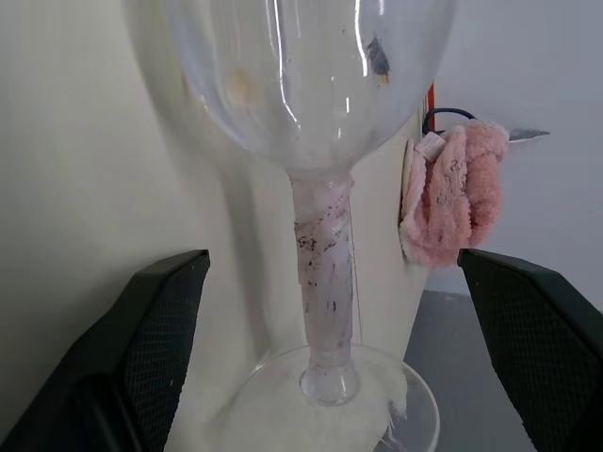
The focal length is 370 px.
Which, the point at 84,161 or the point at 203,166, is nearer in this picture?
the point at 84,161

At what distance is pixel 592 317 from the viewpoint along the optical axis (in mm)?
63

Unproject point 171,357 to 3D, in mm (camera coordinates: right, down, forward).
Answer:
(-25, 26, 74)

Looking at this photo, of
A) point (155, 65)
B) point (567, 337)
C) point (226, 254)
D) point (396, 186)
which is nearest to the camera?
point (567, 337)

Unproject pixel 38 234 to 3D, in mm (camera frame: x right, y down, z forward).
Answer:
(-47, 1, 68)

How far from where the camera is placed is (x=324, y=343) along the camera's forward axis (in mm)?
108

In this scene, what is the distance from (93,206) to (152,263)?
0.067 feet

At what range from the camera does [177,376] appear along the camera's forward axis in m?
0.078

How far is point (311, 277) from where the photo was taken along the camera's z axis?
0.331 feet

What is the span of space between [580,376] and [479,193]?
32.7 cm

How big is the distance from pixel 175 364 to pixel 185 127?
0.061m

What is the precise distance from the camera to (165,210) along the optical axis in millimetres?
96

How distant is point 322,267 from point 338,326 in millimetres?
19

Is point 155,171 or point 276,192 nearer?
point 155,171

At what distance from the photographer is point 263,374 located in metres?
0.135

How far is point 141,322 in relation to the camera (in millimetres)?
63

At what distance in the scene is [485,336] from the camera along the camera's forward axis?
0.091m

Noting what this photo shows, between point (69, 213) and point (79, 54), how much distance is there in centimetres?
3.2

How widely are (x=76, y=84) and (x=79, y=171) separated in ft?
0.057

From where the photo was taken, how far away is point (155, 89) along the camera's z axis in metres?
0.092

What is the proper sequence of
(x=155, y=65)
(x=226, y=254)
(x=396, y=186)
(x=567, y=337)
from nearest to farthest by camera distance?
(x=567, y=337), (x=155, y=65), (x=226, y=254), (x=396, y=186)

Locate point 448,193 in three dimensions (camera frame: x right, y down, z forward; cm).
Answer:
(15.0, -3.3, 36.2)
